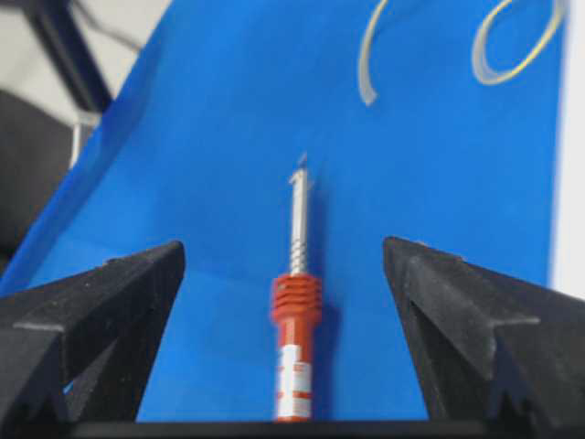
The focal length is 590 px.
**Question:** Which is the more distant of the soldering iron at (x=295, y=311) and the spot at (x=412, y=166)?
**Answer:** The spot at (x=412, y=166).

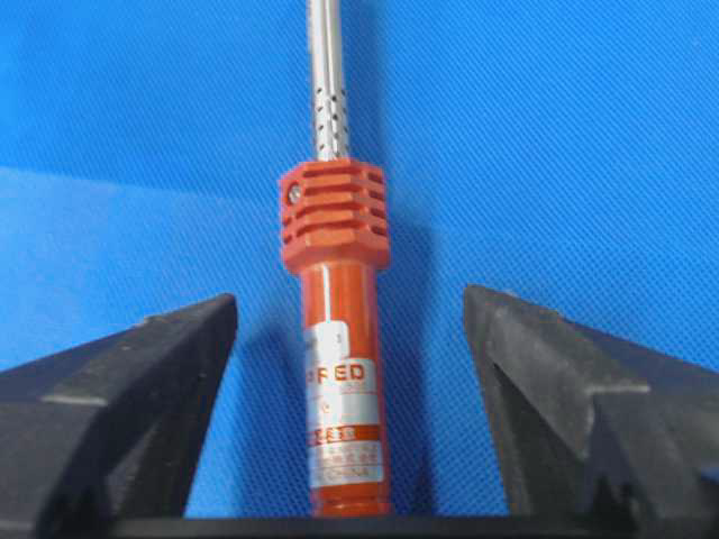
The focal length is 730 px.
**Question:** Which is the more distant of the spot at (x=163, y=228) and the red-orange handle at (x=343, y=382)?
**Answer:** The spot at (x=163, y=228).

